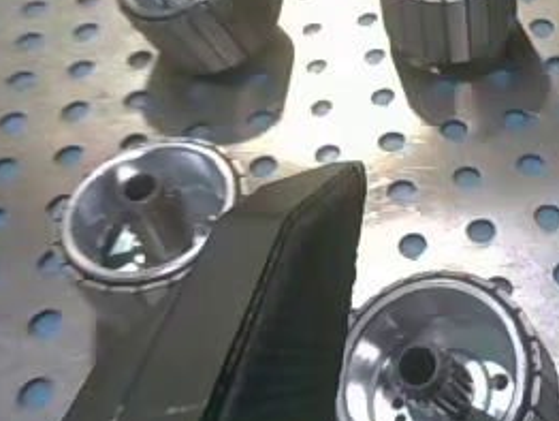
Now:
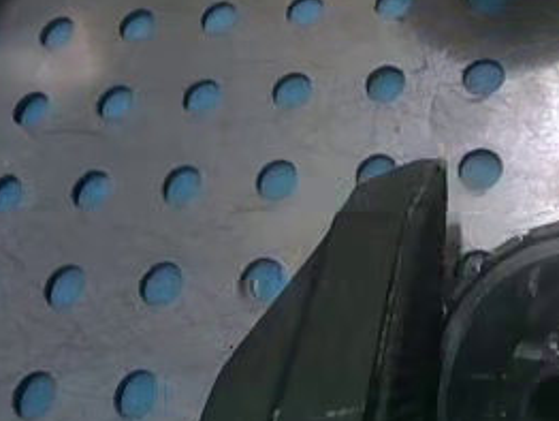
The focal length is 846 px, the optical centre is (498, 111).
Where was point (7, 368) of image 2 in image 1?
out of view
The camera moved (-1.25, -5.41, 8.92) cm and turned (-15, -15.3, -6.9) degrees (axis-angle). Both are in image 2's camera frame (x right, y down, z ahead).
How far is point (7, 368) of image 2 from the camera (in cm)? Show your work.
Same point in image 1: out of view, so can't triangulate
Depth by eye ≈ 12.6 cm
